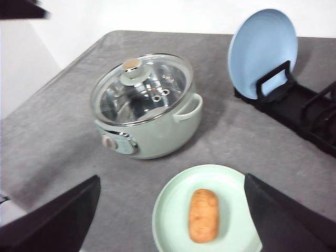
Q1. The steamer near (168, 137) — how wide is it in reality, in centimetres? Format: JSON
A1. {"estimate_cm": 22.3}

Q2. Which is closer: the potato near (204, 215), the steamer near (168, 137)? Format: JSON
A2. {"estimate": "potato"}

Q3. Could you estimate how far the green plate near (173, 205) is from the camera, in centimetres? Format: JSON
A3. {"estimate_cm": 46.1}

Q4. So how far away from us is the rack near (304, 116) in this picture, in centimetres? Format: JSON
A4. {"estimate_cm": 48.4}

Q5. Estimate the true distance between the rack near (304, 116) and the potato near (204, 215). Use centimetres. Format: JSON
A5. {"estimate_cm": 28.8}

